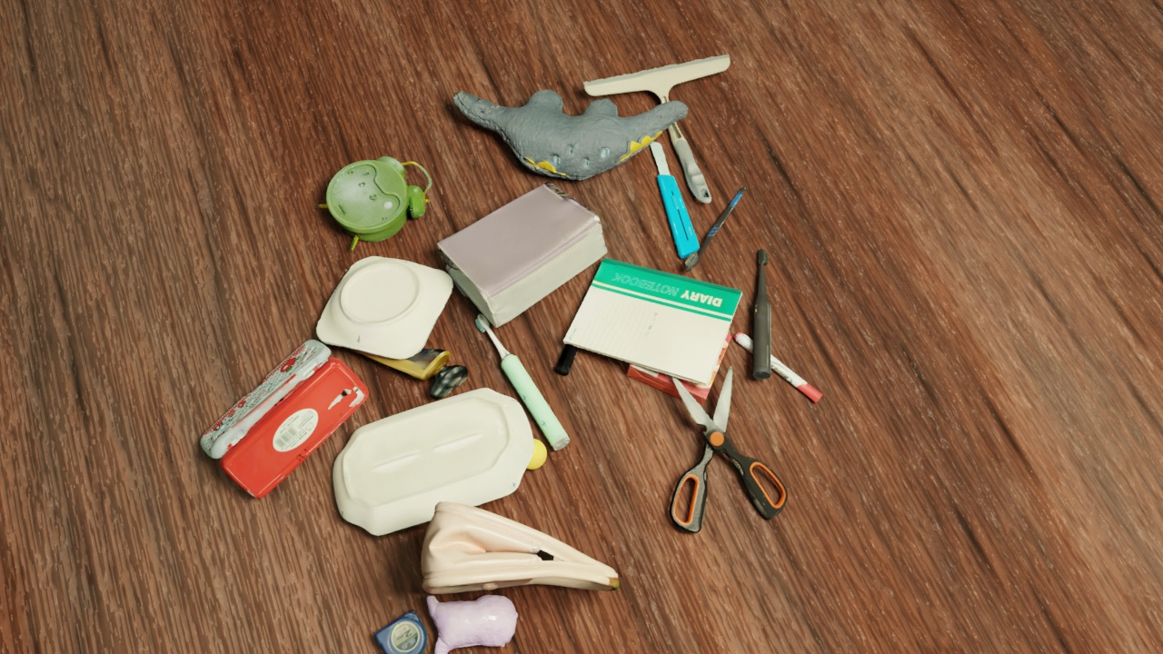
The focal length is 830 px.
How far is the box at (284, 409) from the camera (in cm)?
110.5
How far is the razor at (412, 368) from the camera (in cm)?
113.6
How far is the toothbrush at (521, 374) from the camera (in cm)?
114.3
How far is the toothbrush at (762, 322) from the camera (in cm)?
118.8
